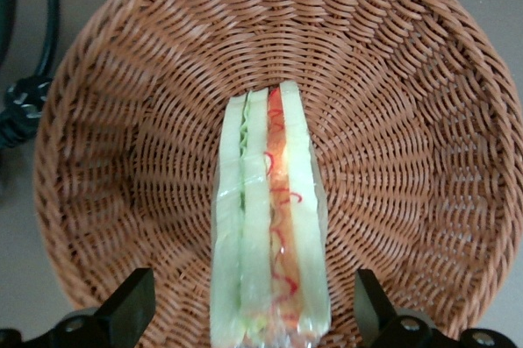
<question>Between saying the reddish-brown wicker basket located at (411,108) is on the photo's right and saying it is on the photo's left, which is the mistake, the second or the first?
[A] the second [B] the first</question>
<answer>A</answer>
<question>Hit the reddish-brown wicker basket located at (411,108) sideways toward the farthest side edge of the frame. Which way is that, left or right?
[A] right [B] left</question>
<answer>B</answer>
